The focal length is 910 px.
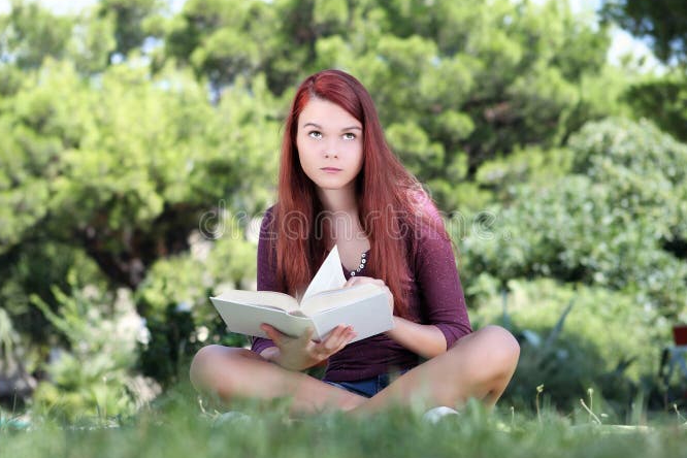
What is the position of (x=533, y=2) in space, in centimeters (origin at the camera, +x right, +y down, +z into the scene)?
(410, -488, 1940)

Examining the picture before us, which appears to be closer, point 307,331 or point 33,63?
point 307,331

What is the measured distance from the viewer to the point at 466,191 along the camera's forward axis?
17.4 meters

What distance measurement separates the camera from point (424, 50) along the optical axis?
1748 cm

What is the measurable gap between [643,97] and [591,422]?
655cm

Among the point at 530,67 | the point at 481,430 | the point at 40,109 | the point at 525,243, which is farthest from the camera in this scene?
the point at 530,67

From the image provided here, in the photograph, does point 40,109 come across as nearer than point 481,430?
No

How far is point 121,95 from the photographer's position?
16.9 meters

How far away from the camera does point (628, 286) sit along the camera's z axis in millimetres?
10647

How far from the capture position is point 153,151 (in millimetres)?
15792

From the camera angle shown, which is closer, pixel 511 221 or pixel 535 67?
pixel 511 221

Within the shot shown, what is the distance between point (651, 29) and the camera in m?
7.70

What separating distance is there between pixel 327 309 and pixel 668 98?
655cm

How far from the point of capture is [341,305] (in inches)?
94.4

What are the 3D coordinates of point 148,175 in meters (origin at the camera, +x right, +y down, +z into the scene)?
(-3.37, -0.92, 15.68)

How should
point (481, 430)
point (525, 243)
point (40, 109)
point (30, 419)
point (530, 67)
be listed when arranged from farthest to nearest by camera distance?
point (530, 67)
point (40, 109)
point (525, 243)
point (30, 419)
point (481, 430)

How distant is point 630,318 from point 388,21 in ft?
37.8

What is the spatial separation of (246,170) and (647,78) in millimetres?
8702

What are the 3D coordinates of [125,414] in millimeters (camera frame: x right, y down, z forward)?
(-745, 632, 3123)

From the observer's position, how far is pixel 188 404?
2184 mm

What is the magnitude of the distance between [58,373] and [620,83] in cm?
1409

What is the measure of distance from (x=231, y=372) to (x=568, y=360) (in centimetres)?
482

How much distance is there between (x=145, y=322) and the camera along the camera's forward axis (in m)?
5.71
